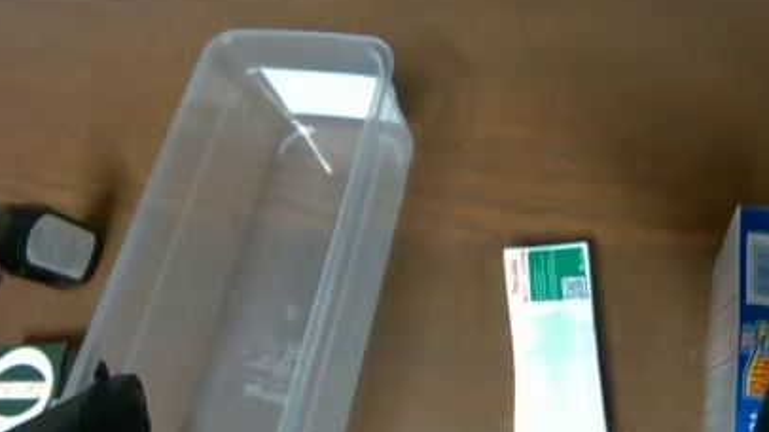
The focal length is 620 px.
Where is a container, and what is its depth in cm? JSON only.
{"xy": [233, 319], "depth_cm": 43.1}
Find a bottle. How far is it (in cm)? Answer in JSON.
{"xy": [44, 247], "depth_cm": 42.2}
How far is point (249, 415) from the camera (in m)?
0.40
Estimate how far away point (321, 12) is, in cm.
52.1
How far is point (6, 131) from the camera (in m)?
0.54
